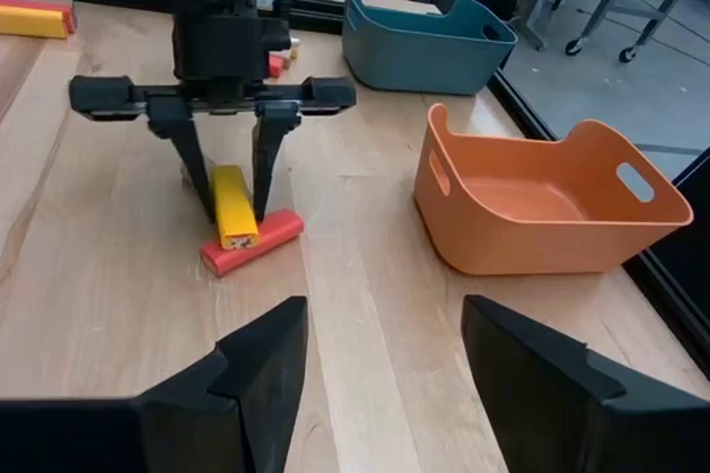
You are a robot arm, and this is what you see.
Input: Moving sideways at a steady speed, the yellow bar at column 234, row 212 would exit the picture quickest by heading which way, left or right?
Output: left
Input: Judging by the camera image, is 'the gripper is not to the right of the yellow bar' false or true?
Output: false
